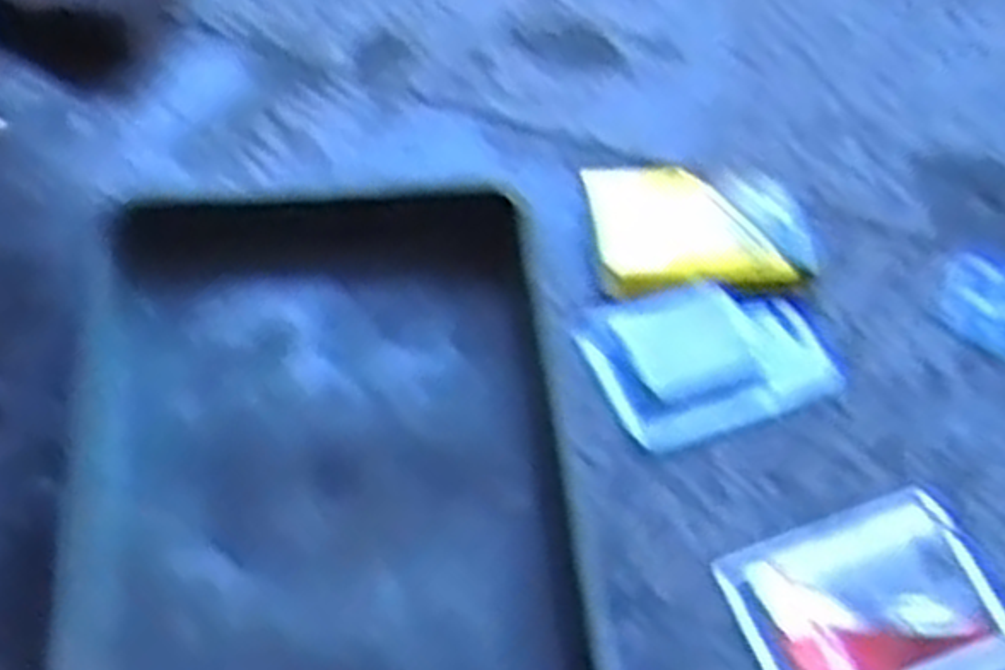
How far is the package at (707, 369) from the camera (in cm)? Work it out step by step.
Opposite edges: (599, 387), (808, 316)
Actual size ≈ 13.2 cm
Size in the image = √((808 - 599)² + (387 - 316)²) = 221 px
Focal length ≈ 1320 px
Depth = focal length · actual size / size in the image = 1320 · 13.2 / 221 = 78.8 cm
